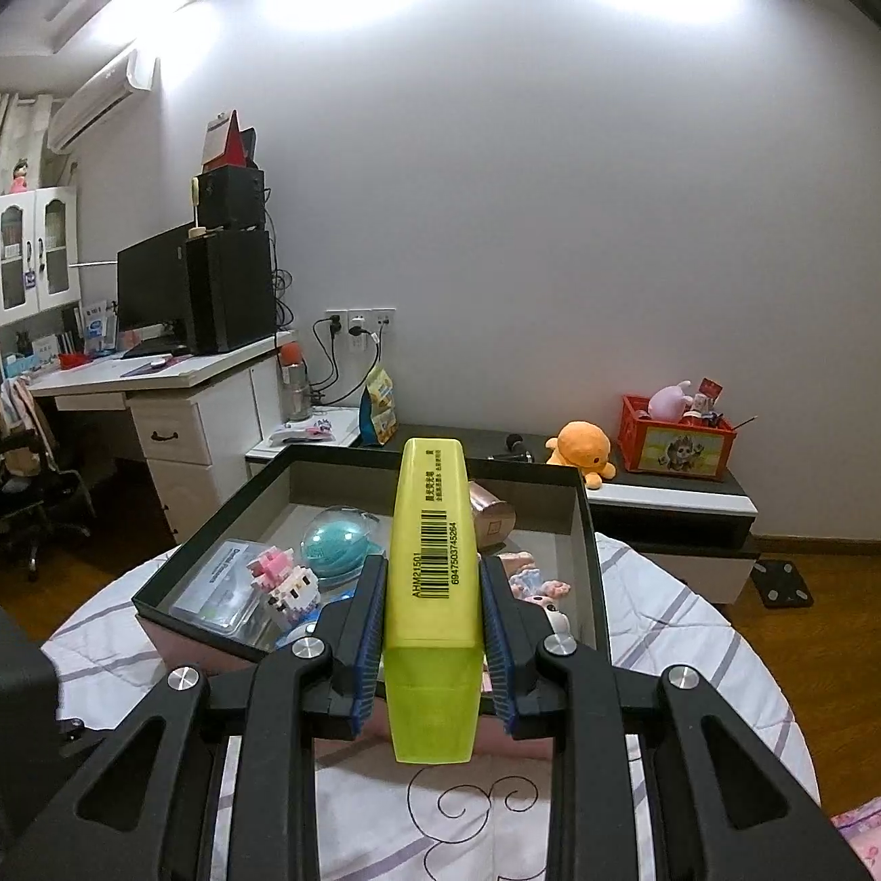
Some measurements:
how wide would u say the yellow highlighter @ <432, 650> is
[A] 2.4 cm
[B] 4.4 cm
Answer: A
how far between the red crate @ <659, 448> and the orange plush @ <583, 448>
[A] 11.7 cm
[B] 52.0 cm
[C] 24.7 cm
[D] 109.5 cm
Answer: C
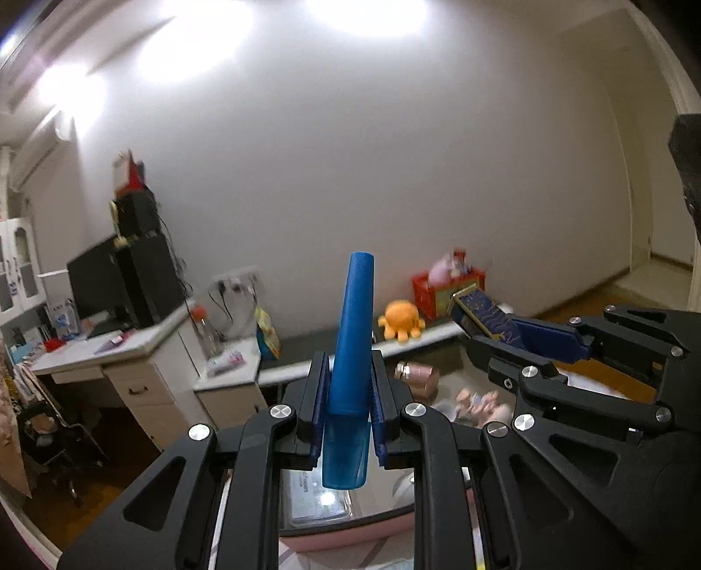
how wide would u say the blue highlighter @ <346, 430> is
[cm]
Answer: 1.4 cm
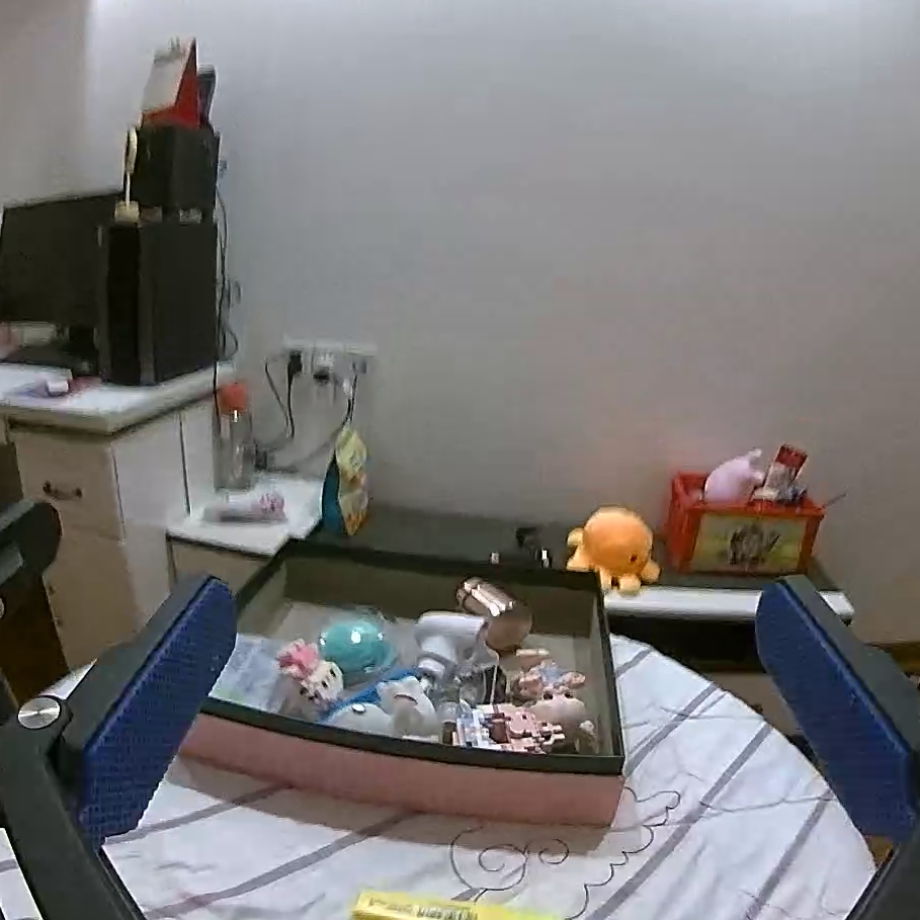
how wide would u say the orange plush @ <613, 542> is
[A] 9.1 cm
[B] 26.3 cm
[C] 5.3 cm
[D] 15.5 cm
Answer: D
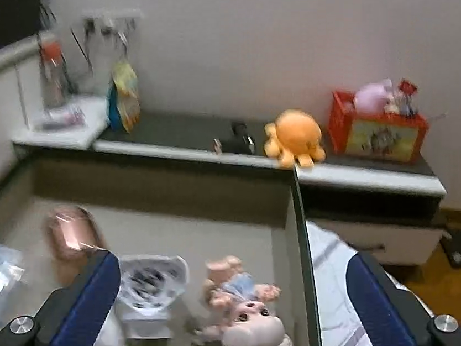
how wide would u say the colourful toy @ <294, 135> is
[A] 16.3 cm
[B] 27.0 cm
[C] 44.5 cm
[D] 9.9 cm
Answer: A
